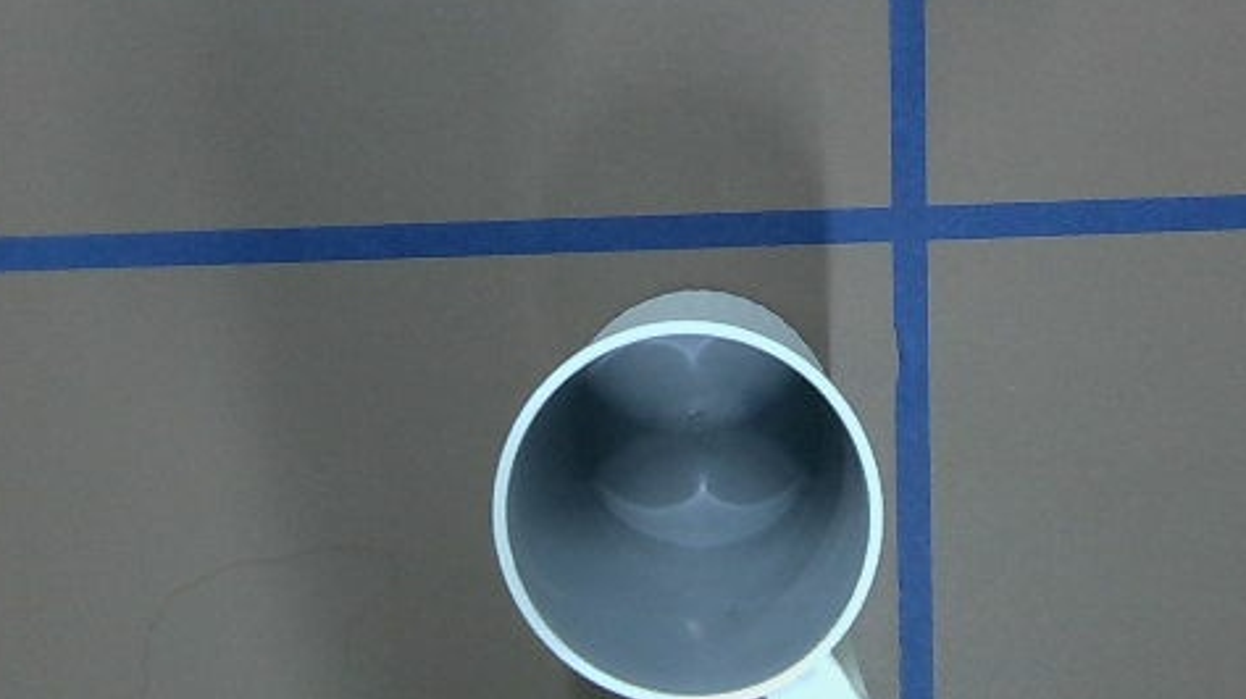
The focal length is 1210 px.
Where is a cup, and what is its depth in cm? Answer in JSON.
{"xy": [687, 497], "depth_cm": 35.2}
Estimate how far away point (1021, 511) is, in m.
0.35
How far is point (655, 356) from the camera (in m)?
0.35
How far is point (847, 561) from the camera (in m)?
0.27
